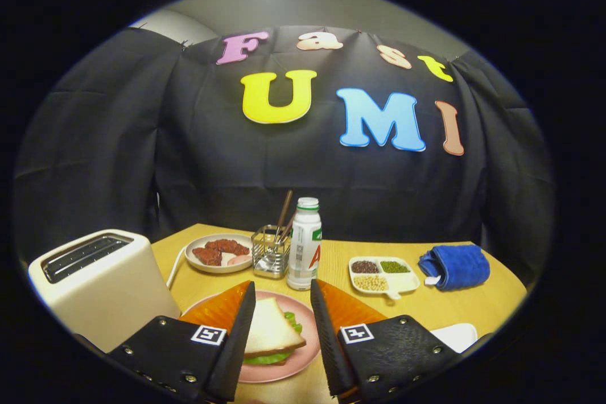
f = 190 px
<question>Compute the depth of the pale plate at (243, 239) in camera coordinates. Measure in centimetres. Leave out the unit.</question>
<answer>55.6</answer>
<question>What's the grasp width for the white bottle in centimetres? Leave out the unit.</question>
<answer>5.2</answer>
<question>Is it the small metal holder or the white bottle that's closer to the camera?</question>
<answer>white bottle</answer>
